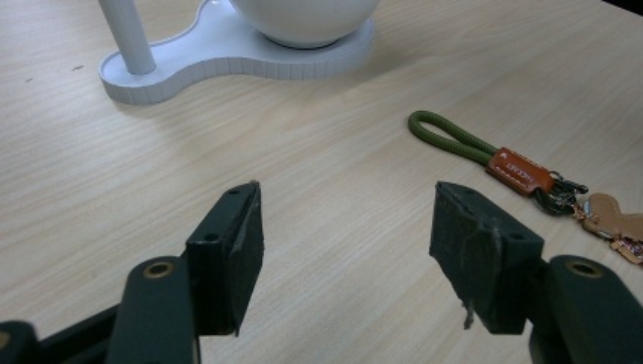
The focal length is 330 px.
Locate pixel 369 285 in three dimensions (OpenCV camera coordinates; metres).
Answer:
(0.025, 0.053, 0.165)

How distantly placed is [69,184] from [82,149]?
0.028 metres

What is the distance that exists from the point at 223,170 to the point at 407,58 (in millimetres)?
213

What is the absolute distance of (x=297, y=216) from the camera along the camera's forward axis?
187mm

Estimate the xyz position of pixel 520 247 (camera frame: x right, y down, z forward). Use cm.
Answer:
(4.2, 1.4, 6.8)

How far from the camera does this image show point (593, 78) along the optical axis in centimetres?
33.0

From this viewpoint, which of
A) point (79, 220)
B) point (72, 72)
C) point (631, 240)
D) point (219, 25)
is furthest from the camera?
point (219, 25)

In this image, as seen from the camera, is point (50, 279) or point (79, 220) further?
point (79, 220)

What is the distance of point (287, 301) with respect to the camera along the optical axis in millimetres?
156

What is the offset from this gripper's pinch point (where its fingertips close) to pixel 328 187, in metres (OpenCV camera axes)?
(-0.006, -0.003, 0.090)

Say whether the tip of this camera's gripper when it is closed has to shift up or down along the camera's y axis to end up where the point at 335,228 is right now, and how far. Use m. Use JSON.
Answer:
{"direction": "down", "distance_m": 0.020}

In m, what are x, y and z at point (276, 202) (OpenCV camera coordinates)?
(-0.025, 0.012, 0.191)

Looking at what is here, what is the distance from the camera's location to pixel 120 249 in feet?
0.540

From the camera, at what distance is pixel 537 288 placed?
67mm

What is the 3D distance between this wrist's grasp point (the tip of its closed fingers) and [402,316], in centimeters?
7.8

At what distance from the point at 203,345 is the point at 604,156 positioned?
30.4 centimetres

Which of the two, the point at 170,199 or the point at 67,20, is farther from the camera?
the point at 67,20

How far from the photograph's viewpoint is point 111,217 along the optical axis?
0.575 feet

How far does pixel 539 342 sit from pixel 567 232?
171mm

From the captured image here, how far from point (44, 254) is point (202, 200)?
77 millimetres

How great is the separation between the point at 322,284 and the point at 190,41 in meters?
0.224

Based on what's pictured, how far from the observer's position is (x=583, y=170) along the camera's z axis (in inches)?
9.36

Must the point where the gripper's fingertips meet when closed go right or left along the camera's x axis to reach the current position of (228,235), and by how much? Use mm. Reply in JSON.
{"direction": "left", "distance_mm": 31}

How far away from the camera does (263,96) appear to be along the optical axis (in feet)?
0.833

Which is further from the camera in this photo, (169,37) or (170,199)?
(169,37)

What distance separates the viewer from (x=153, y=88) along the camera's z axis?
231 mm

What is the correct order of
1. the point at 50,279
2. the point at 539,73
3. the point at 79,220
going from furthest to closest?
the point at 539,73
the point at 79,220
the point at 50,279
